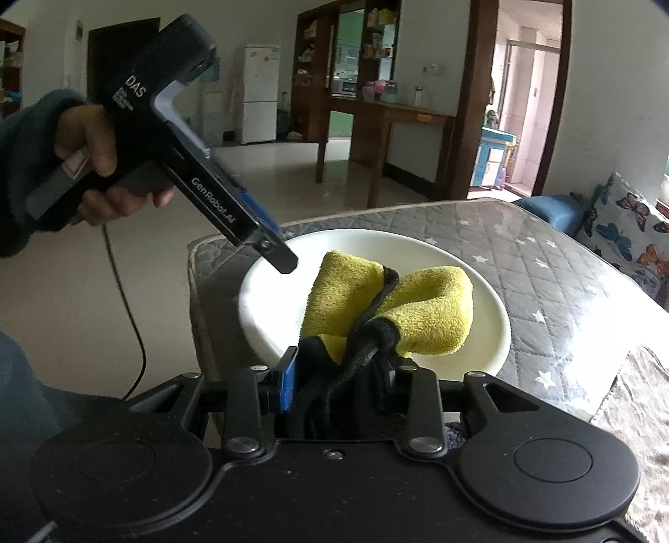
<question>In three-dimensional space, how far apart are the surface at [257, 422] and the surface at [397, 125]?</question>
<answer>303.1 centimeters.</answer>
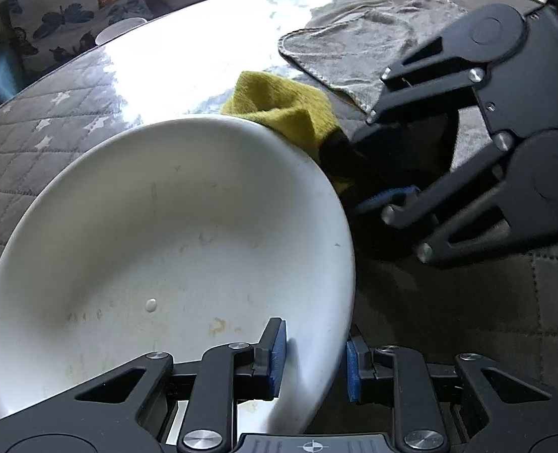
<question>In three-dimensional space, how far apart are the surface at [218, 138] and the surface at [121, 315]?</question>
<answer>11.4 centimeters.</answer>
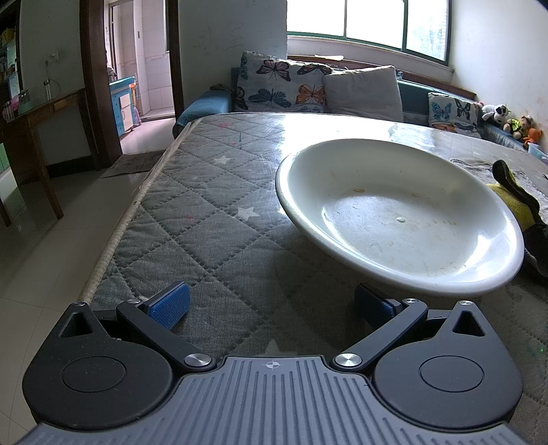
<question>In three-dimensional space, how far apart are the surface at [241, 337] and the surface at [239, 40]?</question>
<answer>189.1 centimeters.</answer>
